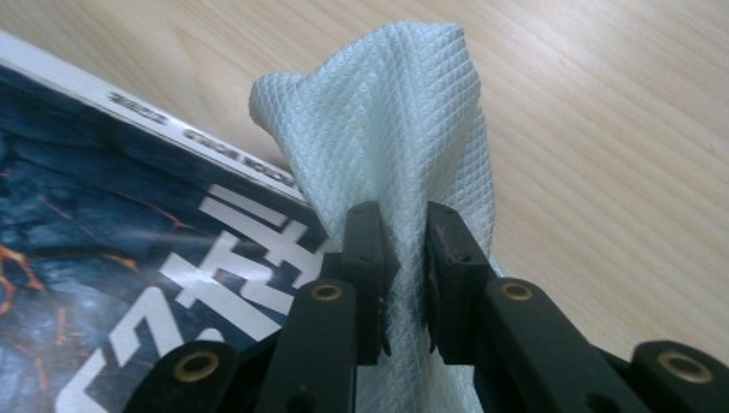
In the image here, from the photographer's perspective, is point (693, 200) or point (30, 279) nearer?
point (30, 279)

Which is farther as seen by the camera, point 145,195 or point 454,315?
point 145,195

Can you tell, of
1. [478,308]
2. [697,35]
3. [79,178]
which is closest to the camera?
[478,308]

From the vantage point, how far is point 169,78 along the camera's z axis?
0.15 metres

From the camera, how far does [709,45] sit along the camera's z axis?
0.18 meters

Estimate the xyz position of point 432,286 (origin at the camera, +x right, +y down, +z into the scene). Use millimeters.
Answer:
(14, 17, 79)

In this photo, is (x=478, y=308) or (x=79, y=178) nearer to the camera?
(x=478, y=308)

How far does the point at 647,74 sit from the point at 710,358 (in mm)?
162

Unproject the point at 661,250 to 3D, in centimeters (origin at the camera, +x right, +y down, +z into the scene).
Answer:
(11.3, 1.7, 14.1)

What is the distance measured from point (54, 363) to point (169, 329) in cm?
3.2

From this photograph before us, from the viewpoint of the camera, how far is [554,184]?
14.7 cm

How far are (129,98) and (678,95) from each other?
0.23 metres

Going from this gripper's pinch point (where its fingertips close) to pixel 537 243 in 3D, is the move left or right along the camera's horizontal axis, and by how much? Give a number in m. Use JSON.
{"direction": "right", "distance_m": 0.056}

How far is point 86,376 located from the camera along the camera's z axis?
0.11 meters

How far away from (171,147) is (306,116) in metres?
0.06

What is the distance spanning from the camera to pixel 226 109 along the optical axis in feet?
0.49

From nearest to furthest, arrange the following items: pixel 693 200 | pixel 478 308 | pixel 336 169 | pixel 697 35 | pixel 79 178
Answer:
pixel 478 308, pixel 336 169, pixel 79 178, pixel 693 200, pixel 697 35

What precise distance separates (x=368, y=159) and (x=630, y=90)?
142 mm

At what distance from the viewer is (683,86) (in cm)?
16.8

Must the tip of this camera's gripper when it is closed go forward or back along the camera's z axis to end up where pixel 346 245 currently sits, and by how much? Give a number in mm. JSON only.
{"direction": "back", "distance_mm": 34}

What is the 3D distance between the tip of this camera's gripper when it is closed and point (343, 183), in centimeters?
2.4

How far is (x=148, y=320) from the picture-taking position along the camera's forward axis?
0.373 ft

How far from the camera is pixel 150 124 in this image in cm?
13.4

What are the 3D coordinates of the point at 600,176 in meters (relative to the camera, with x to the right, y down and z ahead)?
(0.096, -0.012, 0.150)

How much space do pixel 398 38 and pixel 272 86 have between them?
0.114 feet

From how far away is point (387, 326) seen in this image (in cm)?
8.3

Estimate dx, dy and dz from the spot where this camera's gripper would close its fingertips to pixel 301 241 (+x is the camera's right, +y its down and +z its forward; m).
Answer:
(-0.029, 0.005, 0.011)
